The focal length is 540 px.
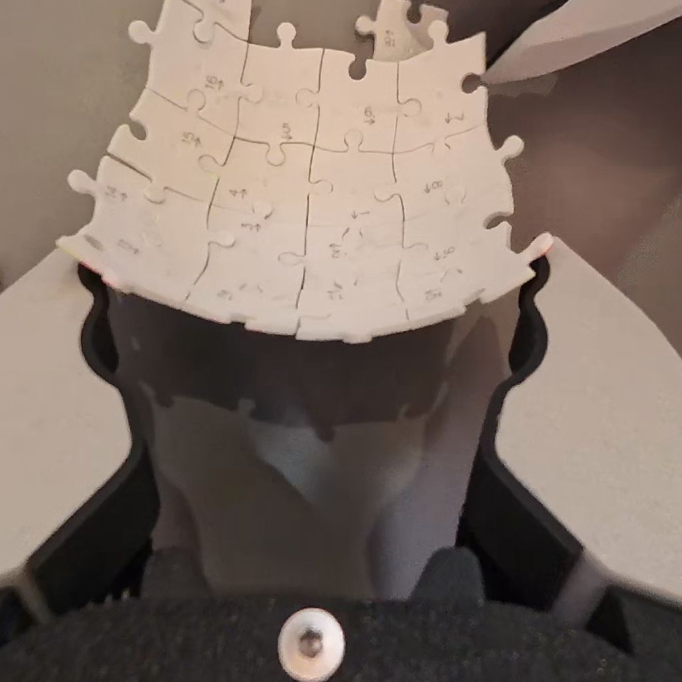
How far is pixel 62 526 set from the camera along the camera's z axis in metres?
0.065

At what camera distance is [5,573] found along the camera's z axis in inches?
2.38

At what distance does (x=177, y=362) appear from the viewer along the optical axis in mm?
152

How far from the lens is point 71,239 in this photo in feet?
0.335

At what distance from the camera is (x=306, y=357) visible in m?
0.161

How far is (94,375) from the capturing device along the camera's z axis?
0.272ft

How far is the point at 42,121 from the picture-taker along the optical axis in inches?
5.63

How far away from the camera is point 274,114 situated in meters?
0.153

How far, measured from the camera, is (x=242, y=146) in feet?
0.494

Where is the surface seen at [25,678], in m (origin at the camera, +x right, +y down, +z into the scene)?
(-0.028, 0.028, 0.050)
